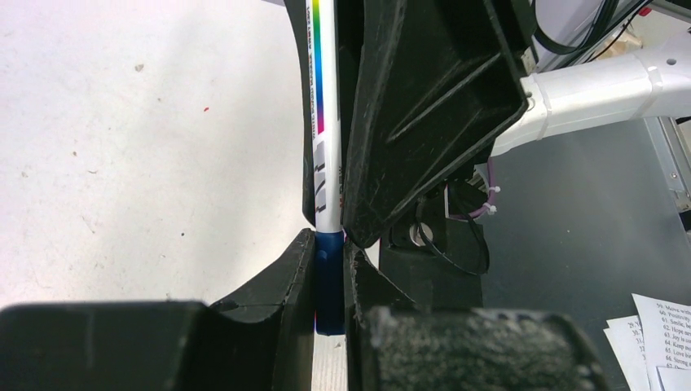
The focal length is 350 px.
Which is the far one, the spot at pixel (340, 114) or the spot at pixel (668, 46)?
a) the spot at pixel (340, 114)
b) the spot at pixel (668, 46)
b
depth of the spot at pixel (495, 223)
a) 29.5cm
b) 18.9cm
c) 46.1cm
d) 71.9cm
c
Need to know the nearer one: the spot at pixel (644, 111) or the spot at pixel (433, 87).
a) the spot at pixel (644, 111)
b) the spot at pixel (433, 87)
b
